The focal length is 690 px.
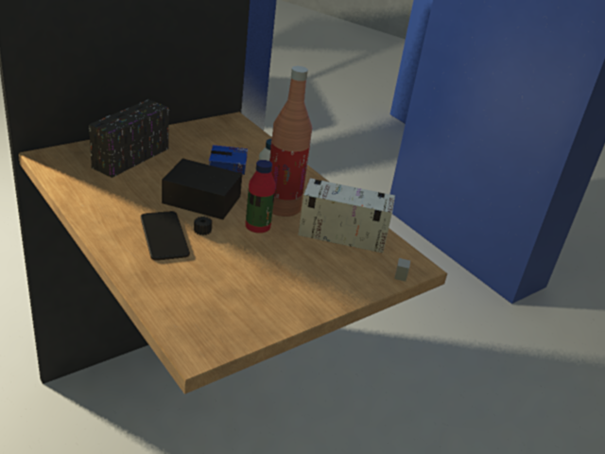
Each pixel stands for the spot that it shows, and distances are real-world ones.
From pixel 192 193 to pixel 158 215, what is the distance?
0.078 m

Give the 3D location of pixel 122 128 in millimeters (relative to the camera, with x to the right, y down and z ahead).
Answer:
(-369, -202, 1417)

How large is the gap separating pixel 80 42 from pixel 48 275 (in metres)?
0.594

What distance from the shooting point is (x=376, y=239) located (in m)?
1.328

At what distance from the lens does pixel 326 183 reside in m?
1.350

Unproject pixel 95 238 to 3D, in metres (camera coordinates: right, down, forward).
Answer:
(-0.381, 0.022, 1.271)

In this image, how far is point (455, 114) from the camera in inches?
95.27

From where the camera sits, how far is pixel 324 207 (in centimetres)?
131.1

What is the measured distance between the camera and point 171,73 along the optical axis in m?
1.620

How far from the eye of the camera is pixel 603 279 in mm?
2626

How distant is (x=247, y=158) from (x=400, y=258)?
0.487 metres

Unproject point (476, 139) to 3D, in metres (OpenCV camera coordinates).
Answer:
(0.598, -0.300, 2.368)

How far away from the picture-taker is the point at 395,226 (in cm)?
275.8

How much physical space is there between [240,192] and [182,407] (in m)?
0.741

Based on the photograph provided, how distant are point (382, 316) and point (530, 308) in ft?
1.808

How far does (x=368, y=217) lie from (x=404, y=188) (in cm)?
145.8

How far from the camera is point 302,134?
1309 millimetres

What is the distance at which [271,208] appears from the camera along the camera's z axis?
4.373 feet
